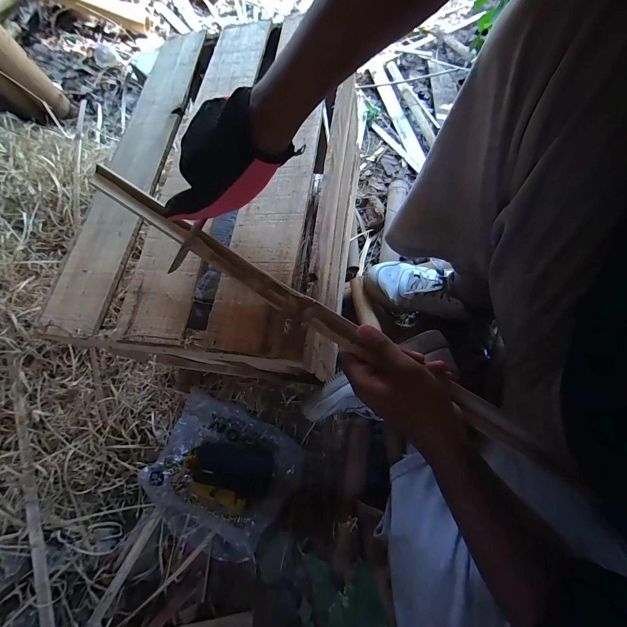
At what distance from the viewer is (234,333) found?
32.8 centimetres

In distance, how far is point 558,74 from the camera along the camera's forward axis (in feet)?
0.691

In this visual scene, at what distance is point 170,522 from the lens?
22.99 inches

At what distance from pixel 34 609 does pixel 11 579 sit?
0.266 feet

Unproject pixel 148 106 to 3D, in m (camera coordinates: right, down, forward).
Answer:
(-0.283, -0.355, 0.499)

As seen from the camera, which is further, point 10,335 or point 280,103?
point 10,335

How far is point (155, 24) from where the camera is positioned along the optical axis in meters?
1.208

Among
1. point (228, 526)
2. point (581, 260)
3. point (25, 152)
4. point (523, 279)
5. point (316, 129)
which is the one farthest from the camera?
point (25, 152)

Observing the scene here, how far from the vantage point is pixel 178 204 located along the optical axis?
0.314 m

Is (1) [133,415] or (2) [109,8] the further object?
(2) [109,8]

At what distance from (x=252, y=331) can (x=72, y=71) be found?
1.482 meters

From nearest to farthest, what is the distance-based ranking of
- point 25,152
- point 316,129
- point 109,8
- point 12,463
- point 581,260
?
point 581,260, point 316,129, point 12,463, point 25,152, point 109,8

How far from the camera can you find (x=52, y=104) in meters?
0.953

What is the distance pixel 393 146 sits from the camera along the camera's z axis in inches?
36.22

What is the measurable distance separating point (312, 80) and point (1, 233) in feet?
2.971

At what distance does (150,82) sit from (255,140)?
41.5cm

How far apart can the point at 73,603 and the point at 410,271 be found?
94.1 centimetres

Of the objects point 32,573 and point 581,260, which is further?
point 32,573

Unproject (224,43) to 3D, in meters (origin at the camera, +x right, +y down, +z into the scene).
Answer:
(-0.156, -0.475, 0.513)

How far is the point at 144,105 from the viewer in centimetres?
50.1

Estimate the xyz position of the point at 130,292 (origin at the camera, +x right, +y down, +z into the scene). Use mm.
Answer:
(-233, -27, 372)

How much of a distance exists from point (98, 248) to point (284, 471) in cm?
51.9

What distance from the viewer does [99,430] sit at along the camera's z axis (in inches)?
25.76
